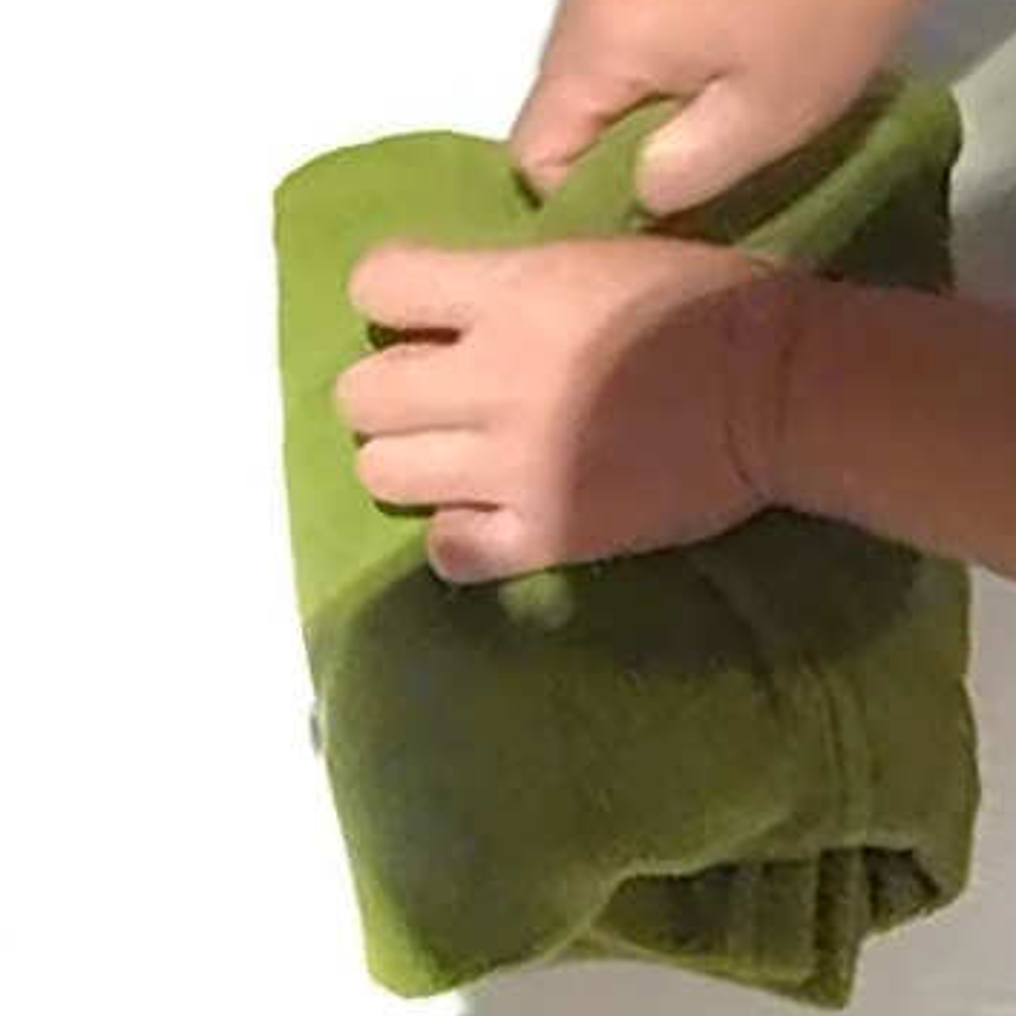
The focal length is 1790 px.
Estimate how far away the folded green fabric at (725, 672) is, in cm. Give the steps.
Endpoints: (649, 103), (649, 962)
Real size: about 22.3 cm
Size in pixels = 962 - 103 = 859 px
Distance = focal length * real size / size in pixels = 1790 * 22.3 / 859 = 46.5 cm
